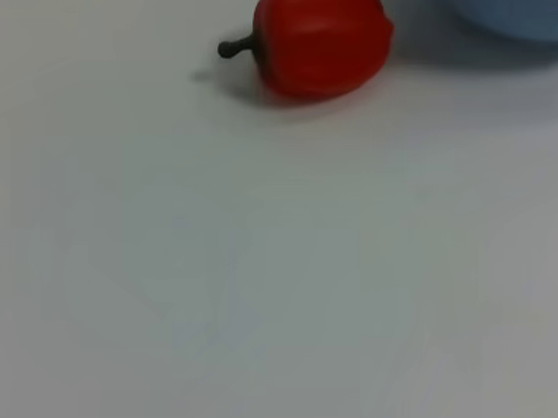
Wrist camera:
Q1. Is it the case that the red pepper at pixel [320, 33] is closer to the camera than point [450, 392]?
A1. no

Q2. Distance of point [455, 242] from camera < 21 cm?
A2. no

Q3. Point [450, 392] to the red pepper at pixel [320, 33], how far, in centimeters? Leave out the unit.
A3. 20.0

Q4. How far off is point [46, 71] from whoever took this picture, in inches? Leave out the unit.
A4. 20.7

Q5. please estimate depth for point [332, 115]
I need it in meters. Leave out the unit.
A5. 0.505

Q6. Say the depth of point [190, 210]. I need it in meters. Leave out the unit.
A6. 0.459

